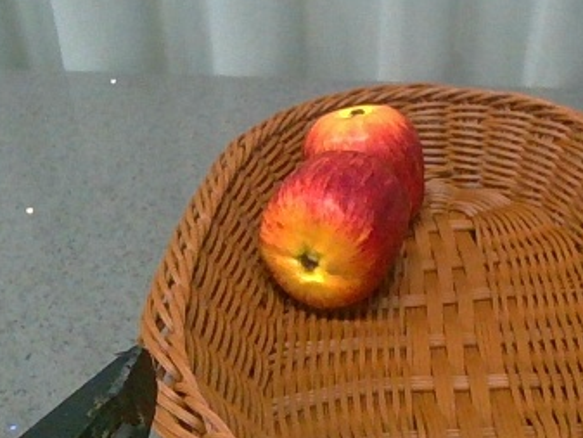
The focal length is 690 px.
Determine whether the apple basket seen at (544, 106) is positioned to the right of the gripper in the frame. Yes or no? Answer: Yes
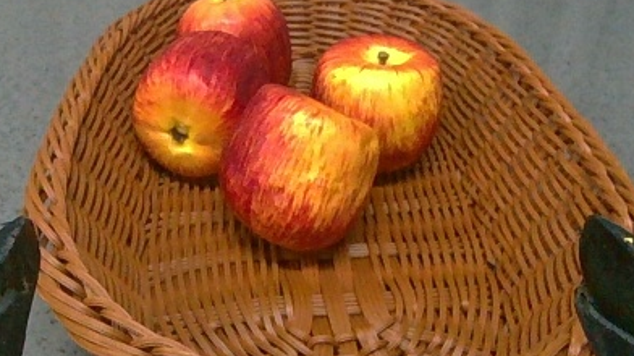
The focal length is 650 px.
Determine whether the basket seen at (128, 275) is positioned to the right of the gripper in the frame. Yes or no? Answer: No
